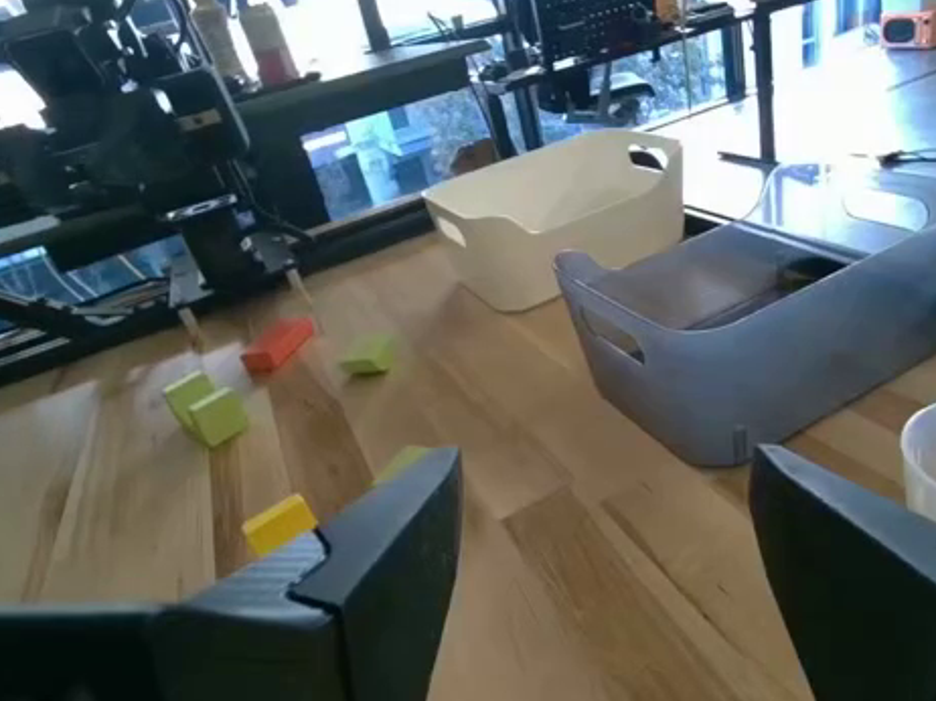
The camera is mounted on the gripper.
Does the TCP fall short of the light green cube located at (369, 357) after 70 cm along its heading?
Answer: No.
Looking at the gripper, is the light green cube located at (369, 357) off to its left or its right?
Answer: Going by the photo, left.
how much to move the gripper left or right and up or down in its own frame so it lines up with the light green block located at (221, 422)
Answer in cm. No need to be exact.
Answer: It's 23 cm left and 14 cm down in the gripper's frame.
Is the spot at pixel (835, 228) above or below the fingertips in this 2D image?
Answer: The spot at pixel (835, 228) appears above the fingertips in the 2D image.
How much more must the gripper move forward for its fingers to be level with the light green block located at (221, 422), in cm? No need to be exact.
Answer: About 30 cm, forward only.
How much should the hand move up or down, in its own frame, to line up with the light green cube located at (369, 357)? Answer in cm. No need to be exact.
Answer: In the gripper frame, the vertical correction needed to align with the light green cube located at (369, 357) is 11 cm down.
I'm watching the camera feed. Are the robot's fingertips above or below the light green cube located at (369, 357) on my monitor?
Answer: The robot's fingertips appear below the light green cube located at (369, 357) in the picture.
